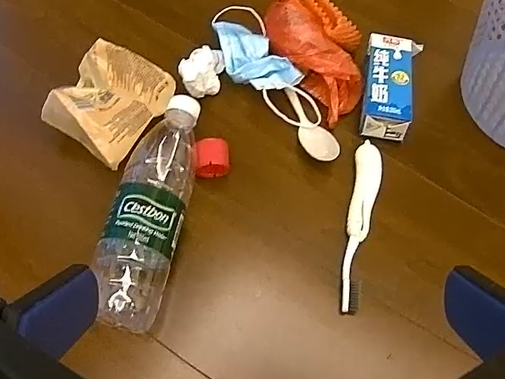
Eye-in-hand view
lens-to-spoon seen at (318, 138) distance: 21 inches
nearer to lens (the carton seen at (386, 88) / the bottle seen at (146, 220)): the bottle
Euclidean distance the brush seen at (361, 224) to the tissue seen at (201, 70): 9 inches
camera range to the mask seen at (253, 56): 22 inches
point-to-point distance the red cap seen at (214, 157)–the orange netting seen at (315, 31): 7 inches
